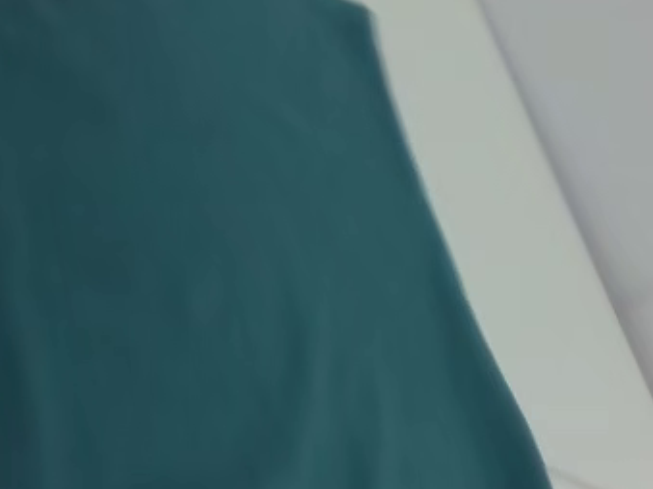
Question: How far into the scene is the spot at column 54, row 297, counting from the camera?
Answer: 14.3 inches

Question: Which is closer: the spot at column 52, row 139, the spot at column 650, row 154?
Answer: the spot at column 52, row 139

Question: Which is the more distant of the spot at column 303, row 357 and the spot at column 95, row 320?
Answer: the spot at column 303, row 357

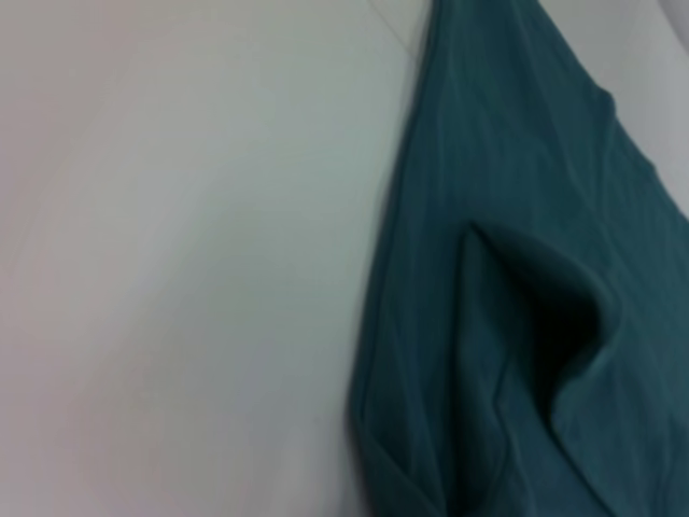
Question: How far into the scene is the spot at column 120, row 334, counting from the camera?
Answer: 6.0 inches

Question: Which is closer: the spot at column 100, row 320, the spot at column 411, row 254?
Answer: the spot at column 100, row 320

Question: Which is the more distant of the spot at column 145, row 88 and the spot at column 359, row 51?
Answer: the spot at column 359, row 51

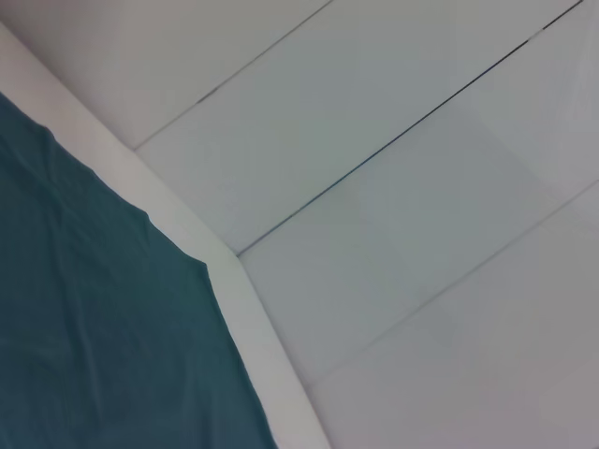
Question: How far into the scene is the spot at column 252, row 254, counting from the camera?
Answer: 51.1 inches

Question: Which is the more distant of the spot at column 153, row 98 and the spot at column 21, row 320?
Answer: the spot at column 153, row 98

